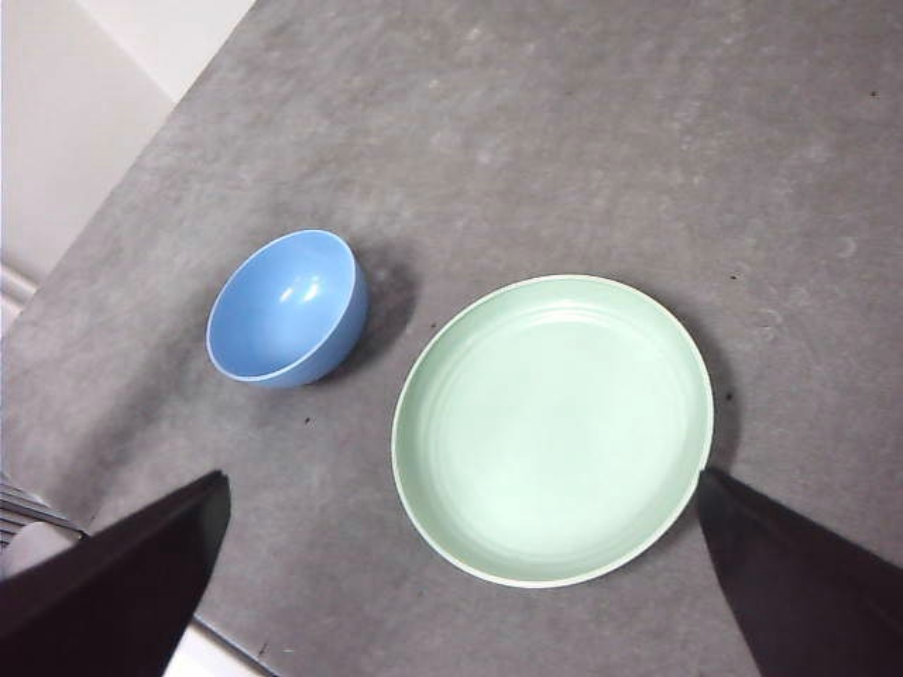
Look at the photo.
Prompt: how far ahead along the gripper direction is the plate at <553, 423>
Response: Estimated 24.7cm.

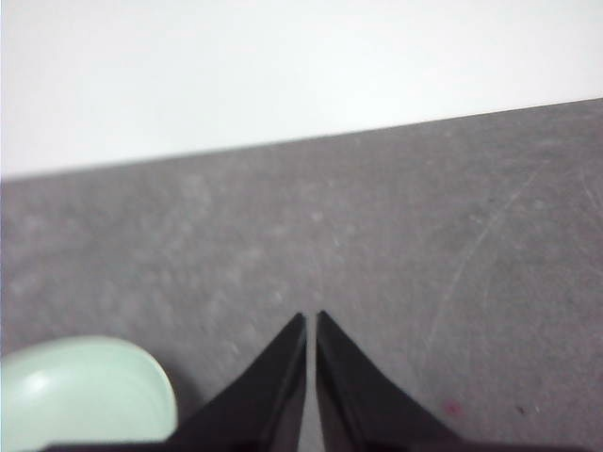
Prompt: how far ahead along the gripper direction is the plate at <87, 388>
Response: Estimated 13.5cm.

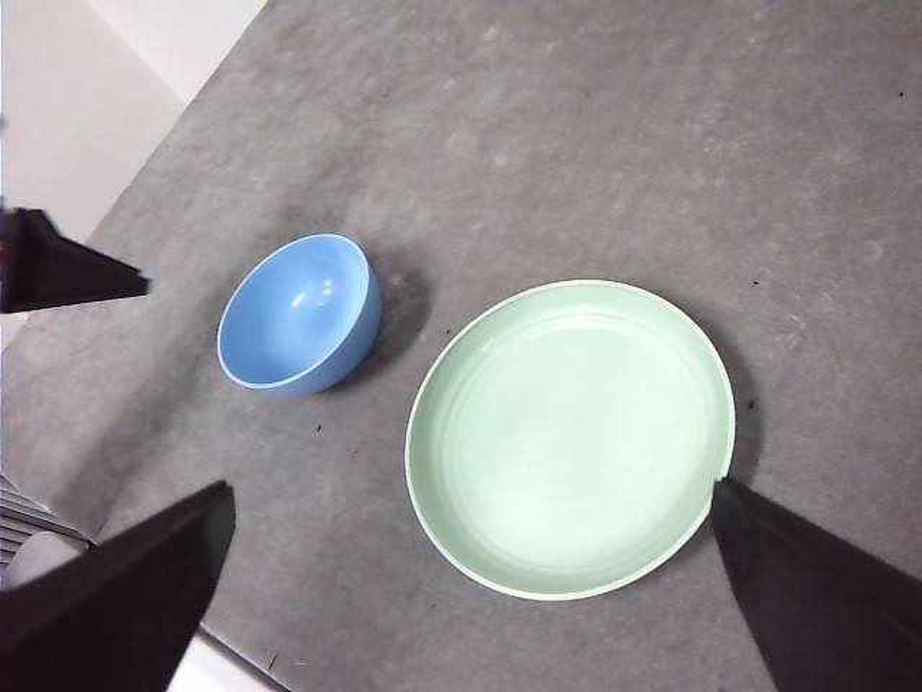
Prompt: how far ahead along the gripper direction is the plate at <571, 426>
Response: Estimated 25.1cm.

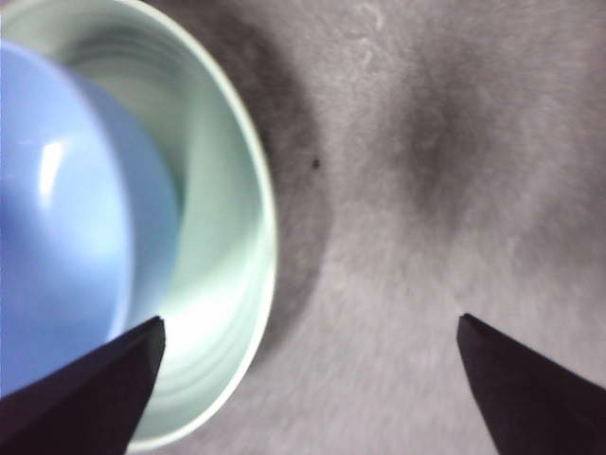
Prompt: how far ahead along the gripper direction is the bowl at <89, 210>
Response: Estimated 9.4cm.

